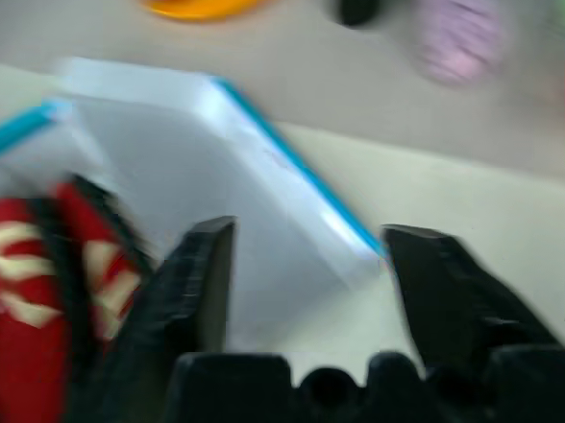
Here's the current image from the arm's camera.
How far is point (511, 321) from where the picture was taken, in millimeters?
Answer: That's 63 millimeters.
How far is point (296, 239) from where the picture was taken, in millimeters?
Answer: That's 267 millimeters.
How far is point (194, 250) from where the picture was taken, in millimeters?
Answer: That's 75 millimeters.
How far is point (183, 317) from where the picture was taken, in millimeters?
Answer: That's 61 millimeters.
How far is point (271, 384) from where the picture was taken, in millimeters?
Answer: That's 55 millimeters.
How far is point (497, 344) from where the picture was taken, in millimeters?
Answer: That's 64 millimeters.
